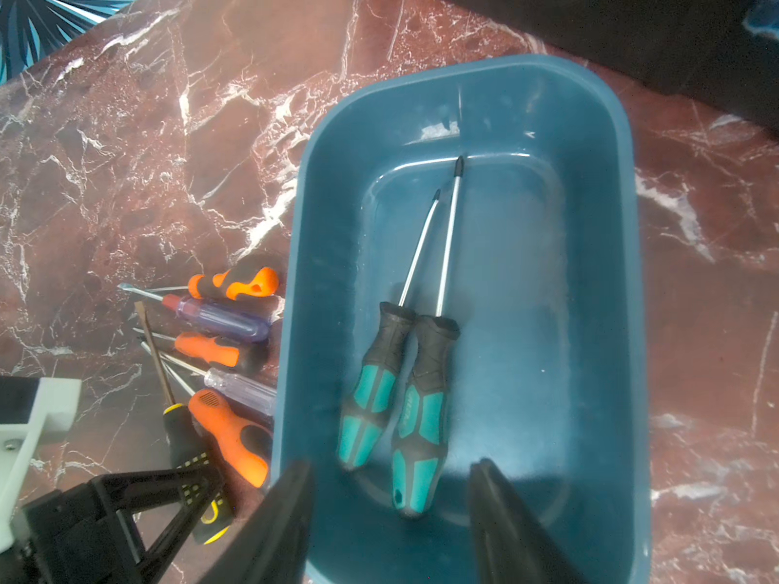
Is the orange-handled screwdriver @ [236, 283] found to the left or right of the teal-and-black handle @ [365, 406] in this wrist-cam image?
Left

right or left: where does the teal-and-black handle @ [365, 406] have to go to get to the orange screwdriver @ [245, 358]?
Left

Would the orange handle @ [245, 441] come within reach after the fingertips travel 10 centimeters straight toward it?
No

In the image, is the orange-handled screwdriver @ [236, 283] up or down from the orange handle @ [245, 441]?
Up

